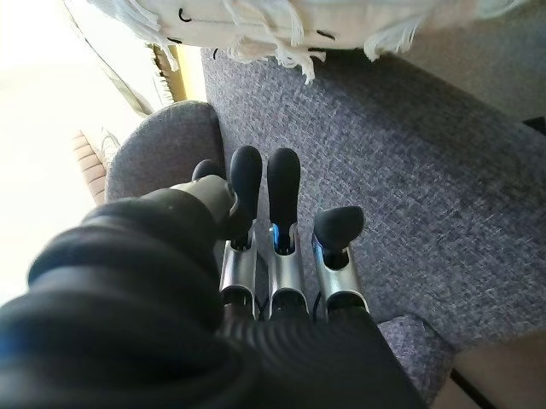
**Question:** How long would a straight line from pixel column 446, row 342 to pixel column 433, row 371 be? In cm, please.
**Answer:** Best guess: 3.8 centimetres.

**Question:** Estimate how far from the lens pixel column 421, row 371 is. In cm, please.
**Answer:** That's 28.2 centimetres.

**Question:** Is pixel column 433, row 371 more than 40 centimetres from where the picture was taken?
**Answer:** No

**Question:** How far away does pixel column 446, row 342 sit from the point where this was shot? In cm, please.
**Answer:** Maybe 27.6 centimetres.

